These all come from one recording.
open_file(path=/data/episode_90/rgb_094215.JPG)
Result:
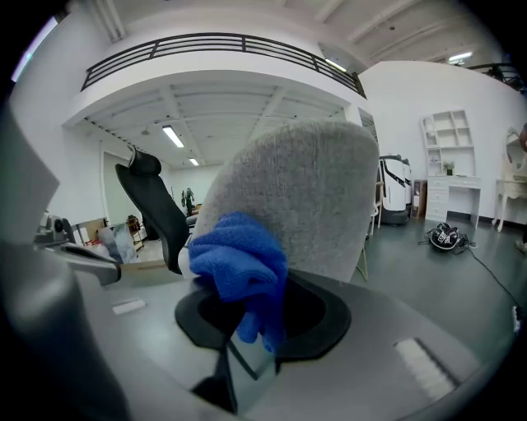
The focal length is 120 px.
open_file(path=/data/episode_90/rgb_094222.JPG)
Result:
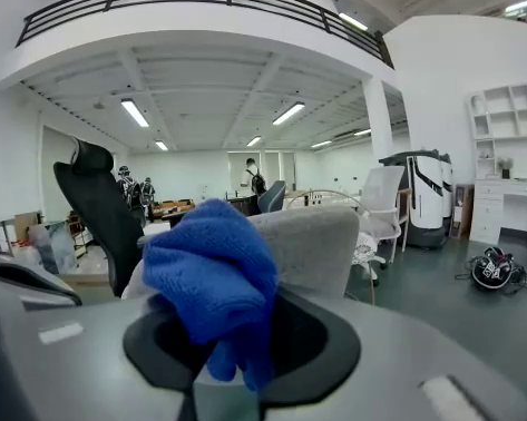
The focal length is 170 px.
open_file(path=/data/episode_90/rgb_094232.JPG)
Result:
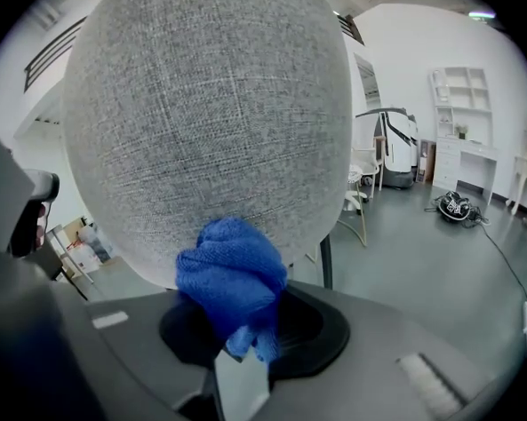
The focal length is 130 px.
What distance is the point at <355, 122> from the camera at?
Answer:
107 cm
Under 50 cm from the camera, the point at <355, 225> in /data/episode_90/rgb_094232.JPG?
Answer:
no
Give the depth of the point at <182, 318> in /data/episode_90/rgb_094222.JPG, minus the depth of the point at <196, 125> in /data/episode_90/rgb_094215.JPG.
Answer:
-245 cm
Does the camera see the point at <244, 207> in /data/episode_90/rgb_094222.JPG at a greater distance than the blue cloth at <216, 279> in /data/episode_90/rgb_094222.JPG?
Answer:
yes
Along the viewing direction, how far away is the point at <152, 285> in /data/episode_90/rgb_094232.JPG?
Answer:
74 cm
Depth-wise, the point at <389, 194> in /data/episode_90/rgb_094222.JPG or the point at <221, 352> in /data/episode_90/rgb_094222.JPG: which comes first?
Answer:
the point at <221, 352> in /data/episode_90/rgb_094222.JPG
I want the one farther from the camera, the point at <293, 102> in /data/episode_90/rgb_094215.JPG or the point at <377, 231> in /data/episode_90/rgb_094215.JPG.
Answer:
the point at <293, 102> in /data/episode_90/rgb_094215.JPG
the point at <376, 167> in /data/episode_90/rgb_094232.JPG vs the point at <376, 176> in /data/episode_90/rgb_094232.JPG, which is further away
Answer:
the point at <376, 176> in /data/episode_90/rgb_094232.JPG
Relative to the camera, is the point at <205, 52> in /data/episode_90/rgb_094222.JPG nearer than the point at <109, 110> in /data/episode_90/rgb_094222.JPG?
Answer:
yes
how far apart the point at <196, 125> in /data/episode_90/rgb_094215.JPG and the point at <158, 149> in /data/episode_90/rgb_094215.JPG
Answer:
191 cm
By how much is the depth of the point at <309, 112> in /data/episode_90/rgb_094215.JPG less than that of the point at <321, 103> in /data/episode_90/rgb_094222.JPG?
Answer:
82 cm
